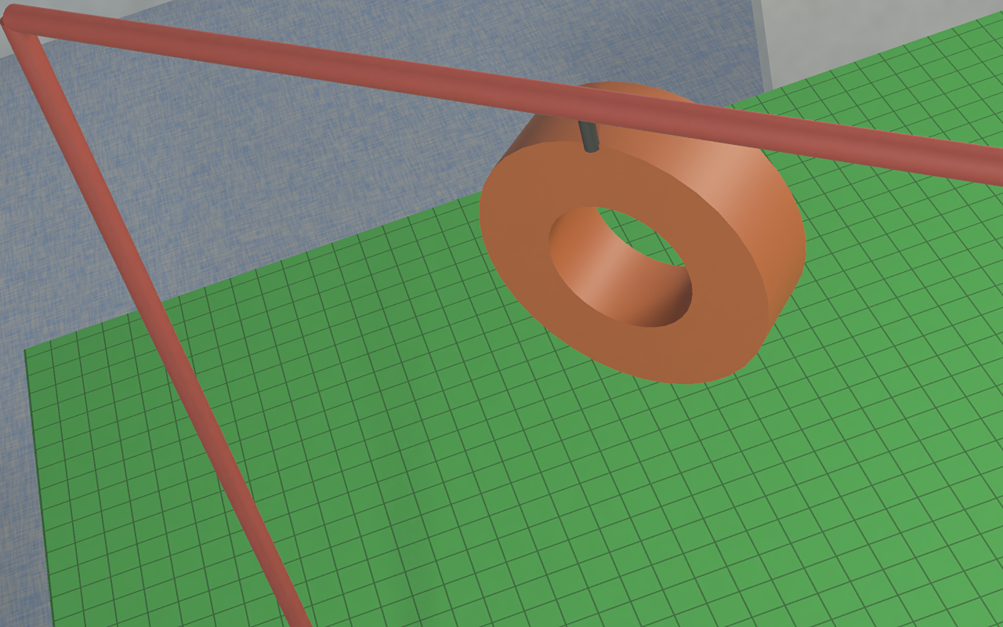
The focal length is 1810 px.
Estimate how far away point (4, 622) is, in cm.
202.2
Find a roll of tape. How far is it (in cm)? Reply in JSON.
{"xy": [623, 287], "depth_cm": 37.9}
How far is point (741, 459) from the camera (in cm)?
83.7
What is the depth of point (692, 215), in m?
0.339
